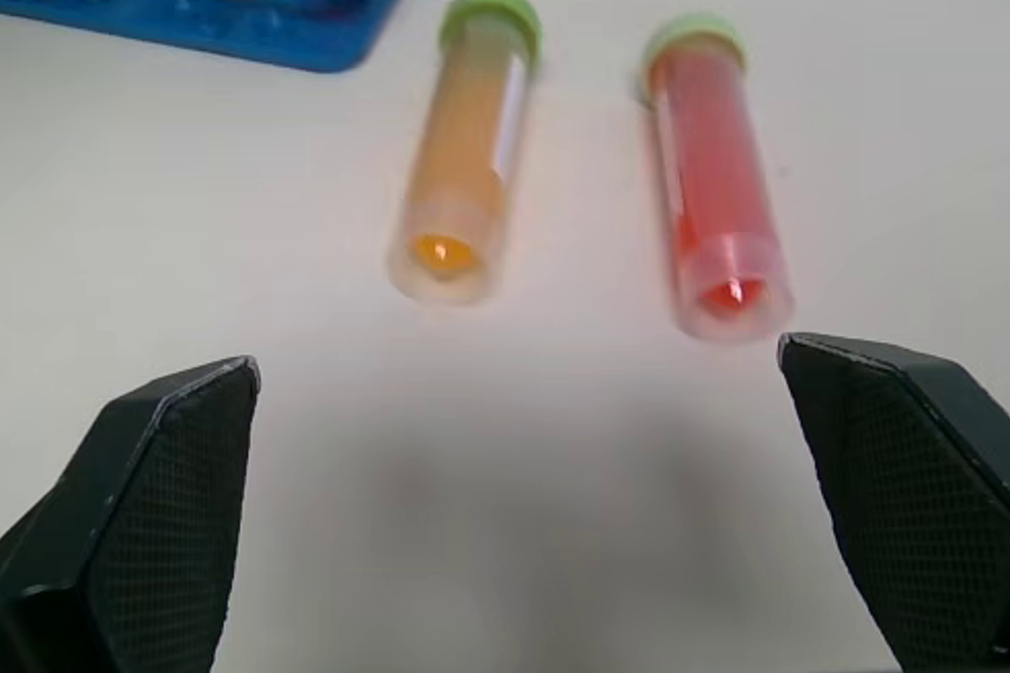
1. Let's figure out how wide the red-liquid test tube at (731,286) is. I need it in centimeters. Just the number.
2.6
